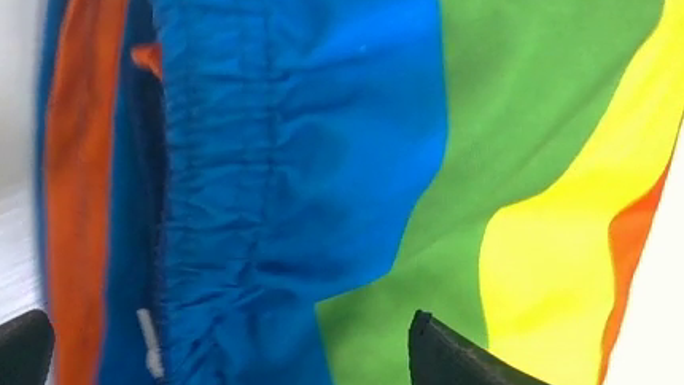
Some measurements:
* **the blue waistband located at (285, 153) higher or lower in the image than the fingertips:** higher
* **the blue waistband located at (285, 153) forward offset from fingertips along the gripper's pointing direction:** 4cm
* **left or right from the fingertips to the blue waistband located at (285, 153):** right
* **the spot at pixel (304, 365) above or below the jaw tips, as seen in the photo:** below
